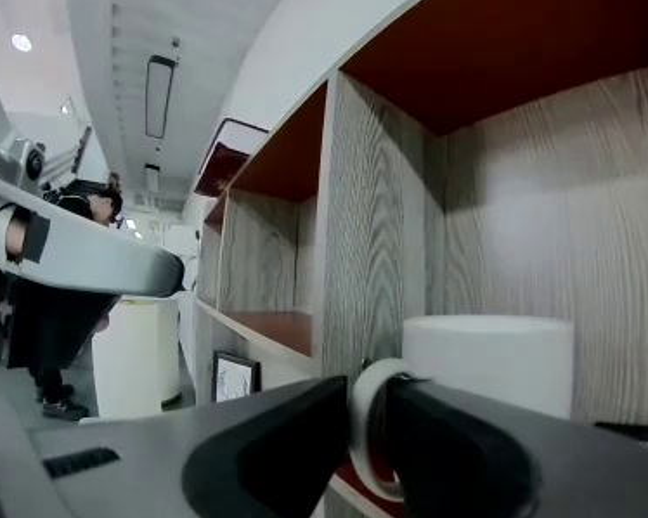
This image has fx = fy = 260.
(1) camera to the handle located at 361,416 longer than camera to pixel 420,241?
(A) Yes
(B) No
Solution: B
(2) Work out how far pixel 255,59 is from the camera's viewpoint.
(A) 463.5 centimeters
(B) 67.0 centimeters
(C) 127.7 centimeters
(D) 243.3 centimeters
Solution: C
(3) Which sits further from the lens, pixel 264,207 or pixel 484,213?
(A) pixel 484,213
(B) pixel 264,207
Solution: B
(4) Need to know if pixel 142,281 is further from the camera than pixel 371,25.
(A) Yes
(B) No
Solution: B
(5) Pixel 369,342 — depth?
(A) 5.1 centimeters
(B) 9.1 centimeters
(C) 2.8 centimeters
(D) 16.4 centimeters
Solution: D
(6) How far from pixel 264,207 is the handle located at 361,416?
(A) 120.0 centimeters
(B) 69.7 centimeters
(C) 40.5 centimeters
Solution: C
